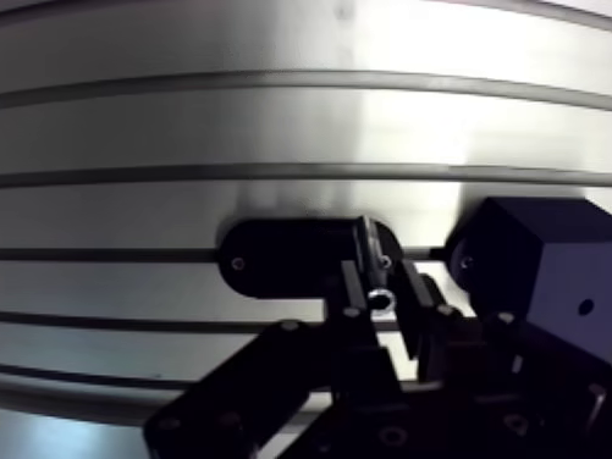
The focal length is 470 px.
Question: what depth is the black holder located at (280, 259) at
Use a full sentence.
Answer: In this image, the depth of the black holder located at (280, 259) is roughly 25.5 centimetres.

Question: Camera distance of the slim bolt located at (368, 248)? Use a full sentence.
Answer: From the viewpoint of this photo, the slim bolt located at (368, 248) is 18.7 centimetres away.

Question: From the camera, how far is the blue block located at (555, 287)? Use a full sentence.
Answer: The estimated depth of the blue block located at (555, 287) from the camera is 20.5 centimetres.

Question: The spot at (561, 231) — depth? Use a full sentence.
Answer: Seen from the camera, the spot at (561, 231) lies at a depth of 21.1 centimetres.

Question: Say the depth of the spot at (324, 132). Use a full sentence.
Answer: From where the picture was taken, the spot at (324, 132) is about 24.6 centimetres away.

Question: The spot at (544, 40) is how far from the camera? Use a full sentence.
Answer: The spot at (544, 40) lies at roughly 22.8 centimetres from the camera.

Question: Give me the range from the camera to the spot at (87, 429). Use a full sentence.
Answer: The camera depth at the spot at (87, 429) is 30.4 centimetres.

